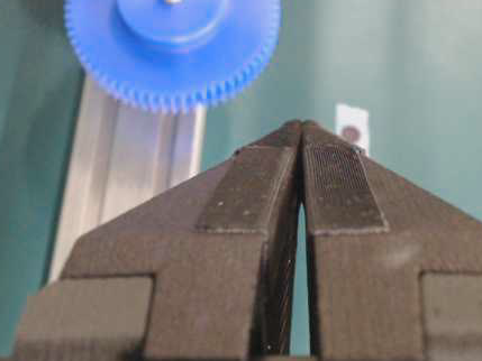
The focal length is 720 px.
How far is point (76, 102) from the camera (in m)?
0.401
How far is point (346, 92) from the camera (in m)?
0.426
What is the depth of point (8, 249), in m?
0.357
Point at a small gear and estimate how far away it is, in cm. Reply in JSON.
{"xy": [173, 1], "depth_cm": 33.9}
